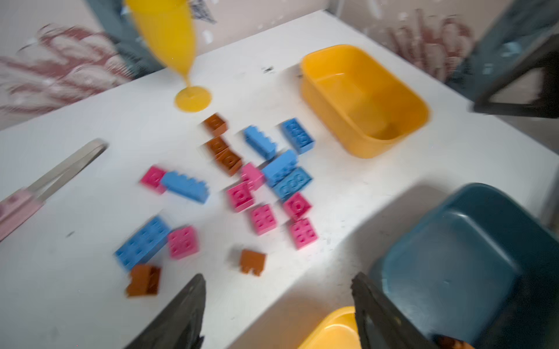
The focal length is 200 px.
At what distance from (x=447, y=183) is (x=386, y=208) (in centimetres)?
13.7

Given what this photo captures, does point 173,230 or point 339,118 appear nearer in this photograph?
point 173,230

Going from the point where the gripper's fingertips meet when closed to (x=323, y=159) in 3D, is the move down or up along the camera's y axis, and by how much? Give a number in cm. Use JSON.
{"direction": "up", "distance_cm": 6.9}

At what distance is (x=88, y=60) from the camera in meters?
0.383

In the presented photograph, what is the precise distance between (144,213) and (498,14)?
769 millimetres

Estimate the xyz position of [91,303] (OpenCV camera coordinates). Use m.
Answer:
(-0.228, 0.153, 0.239)

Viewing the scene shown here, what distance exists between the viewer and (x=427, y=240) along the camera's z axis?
299 mm

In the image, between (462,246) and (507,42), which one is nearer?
(462,246)

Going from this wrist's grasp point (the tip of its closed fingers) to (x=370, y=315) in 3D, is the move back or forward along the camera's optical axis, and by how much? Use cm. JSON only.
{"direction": "back", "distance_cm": 1.7}

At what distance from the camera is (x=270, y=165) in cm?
31.3

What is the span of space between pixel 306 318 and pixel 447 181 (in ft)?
1.091

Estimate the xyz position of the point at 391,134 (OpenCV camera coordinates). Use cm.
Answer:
(22.9, -6.7, 39.9)

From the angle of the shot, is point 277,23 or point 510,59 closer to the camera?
point 510,59

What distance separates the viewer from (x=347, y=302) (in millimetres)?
256

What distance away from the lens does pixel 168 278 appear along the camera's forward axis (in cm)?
25.8

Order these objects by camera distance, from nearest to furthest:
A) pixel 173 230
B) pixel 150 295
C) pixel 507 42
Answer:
pixel 150 295, pixel 173 230, pixel 507 42

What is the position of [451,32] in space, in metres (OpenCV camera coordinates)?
(0.427, -0.318, 0.485)

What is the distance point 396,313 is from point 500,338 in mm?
323

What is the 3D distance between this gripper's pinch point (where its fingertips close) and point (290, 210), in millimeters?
196

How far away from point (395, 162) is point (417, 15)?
16.70 inches

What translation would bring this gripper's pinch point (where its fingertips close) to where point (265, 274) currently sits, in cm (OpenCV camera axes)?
(-1.7, 8.2, 17.3)

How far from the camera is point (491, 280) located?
0.910 ft

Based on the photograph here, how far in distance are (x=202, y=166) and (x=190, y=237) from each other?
0.391 feet

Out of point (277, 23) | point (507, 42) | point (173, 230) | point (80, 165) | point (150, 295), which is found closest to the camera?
point (150, 295)

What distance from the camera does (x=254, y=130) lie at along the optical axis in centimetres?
34.7

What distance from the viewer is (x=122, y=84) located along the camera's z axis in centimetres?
43.9

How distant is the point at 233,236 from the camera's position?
288mm
